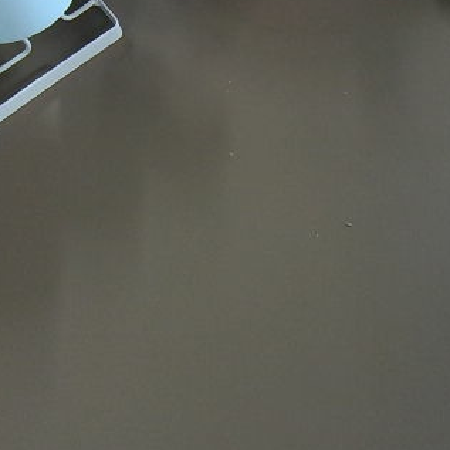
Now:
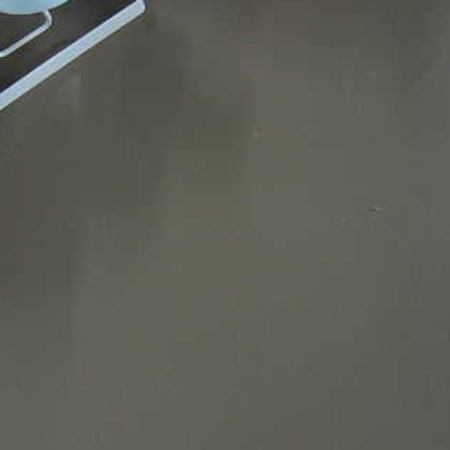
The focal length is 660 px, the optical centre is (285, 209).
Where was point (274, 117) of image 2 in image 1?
[249, 137]
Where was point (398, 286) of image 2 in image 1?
[371, 299]
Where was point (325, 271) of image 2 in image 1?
[301, 286]
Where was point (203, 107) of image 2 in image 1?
[180, 128]
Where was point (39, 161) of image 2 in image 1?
[19, 183]
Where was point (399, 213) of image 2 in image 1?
[372, 228]
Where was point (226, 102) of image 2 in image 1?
[202, 124]
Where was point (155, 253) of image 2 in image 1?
[134, 272]
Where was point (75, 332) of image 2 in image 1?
[57, 351]
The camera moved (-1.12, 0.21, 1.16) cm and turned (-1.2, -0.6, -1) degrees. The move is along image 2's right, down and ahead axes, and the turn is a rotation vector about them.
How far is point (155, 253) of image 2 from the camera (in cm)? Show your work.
In image 1: (134, 272)
Lens distortion: small
With the camera's turn undone = (134, 272) rotated by (1.2, 0.6, 1) degrees = (141, 255)
Disparity in x = 141 - 155 = -14 px
Pixels from centre = 141 - 285 = -144 px
Depth = (focal length · move right - pixels from centre · move ahead) / disparity = (660 · (-1.12) - (-144) · 1.16) / (-14) = (-739.2 - (-167.04)) / (-14) = -572.16 / (-14) = 40.9 cm
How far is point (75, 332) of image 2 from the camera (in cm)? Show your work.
In image 1: (57, 351)
Lens distortion: small
With the camera's turn undone = (57, 351) rotated by (1.2, 0.6, 1) degrees = (63, 332)
Disparity in x = 63 - 75 = -12 px
Pixels from centre = 63 - 285 = -222 px
Depth = (focal length · move right - pixels from centre · move ahead) / disparity = (660 · (-1.12) - (-222) · 1.16) / (-12) = (-739.2 - (-257.52)) / (-12) = -481.68 / (-12) = 40.1 cm
